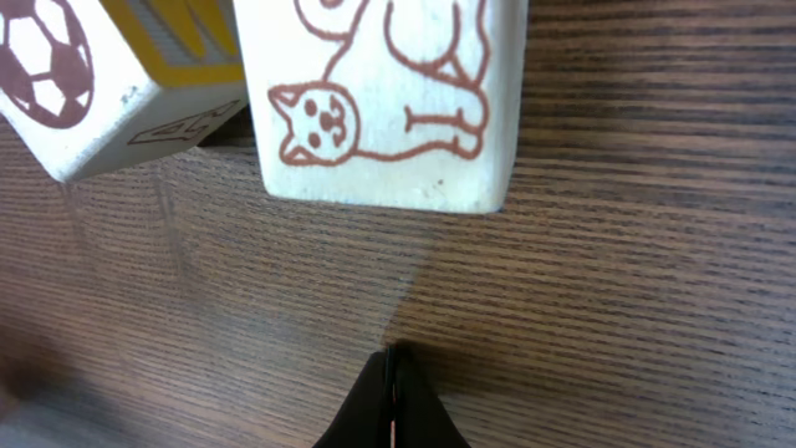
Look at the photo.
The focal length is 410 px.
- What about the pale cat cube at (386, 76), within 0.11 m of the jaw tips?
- Yes.
